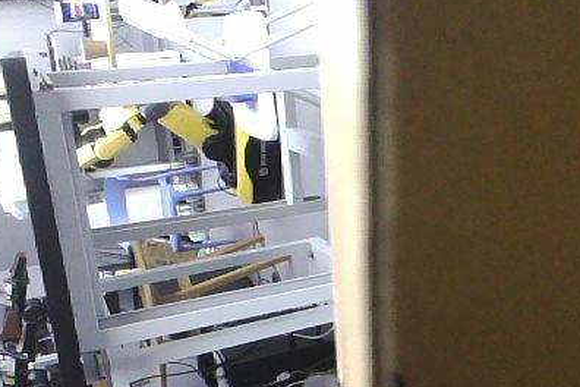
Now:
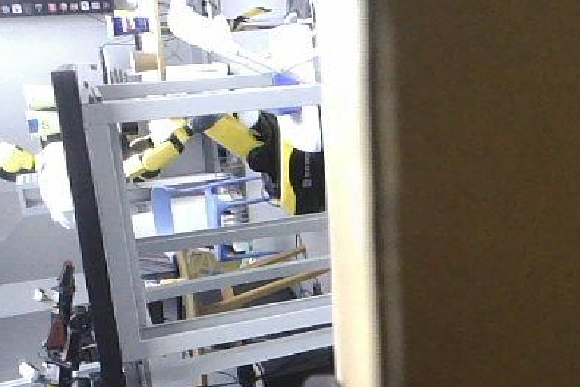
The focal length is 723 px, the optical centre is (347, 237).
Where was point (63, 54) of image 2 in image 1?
[9, 42]
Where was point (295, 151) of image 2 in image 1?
[250, 139]
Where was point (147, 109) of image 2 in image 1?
[98, 97]
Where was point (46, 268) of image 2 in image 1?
out of view
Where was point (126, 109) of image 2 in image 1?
[78, 97]
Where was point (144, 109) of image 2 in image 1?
[95, 97]
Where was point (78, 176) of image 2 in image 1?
[30, 166]
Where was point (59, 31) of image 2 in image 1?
[4, 17]
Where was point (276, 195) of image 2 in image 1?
[232, 184]
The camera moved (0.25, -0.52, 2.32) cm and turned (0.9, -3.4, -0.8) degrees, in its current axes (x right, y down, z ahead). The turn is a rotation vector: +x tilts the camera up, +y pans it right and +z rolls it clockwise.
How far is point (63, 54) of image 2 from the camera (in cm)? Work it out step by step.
Match in image 1: (9, 42)
Lens distortion: small
With the camera's turn undone = (9, 42) rotated by (-0.9, 3.4, 0.8) degrees = (64, 55)
Disparity in x = 64 - 63 = 1 px, too small to triangulate
Depth ≈ 438.0 cm
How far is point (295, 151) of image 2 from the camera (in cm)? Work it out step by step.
Match in image 1: (250, 139)
Lens distortion: small
With the camera's turn undone = (250, 139) rotated by (-0.9, 3.4, 0.8) degrees = (295, 150)
Disparity in y = 150 - 151 = -1 px, too small to triangulate
Depth ≈ 338.6 cm
